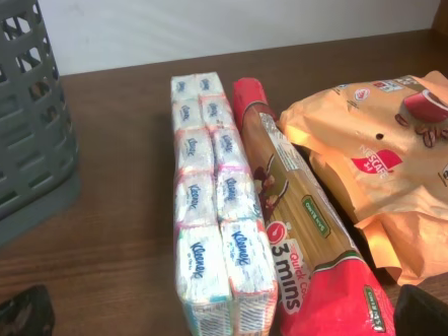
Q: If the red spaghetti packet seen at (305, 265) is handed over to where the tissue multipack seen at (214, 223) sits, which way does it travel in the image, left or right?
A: left
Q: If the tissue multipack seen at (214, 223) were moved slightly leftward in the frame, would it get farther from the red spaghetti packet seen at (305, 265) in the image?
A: yes
